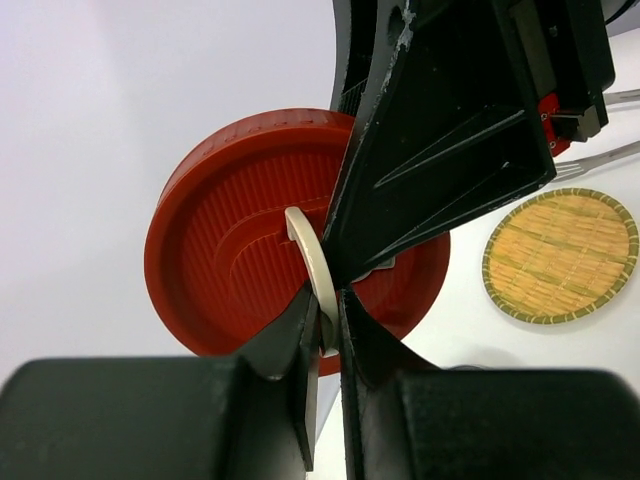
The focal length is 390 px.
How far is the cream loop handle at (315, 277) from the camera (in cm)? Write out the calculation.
Actual span: about 4.8 cm
Edges: (294, 207), (335, 339)
Apparent span = sqrt((335 - 294)^2 + (339 - 207)^2) = 138 px
Depth = focal length * actual span / apparent span = 390 * 4.8 / 138 = 13.6 cm
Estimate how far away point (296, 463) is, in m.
0.07
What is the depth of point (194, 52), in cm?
54.1
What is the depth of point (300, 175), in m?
0.14
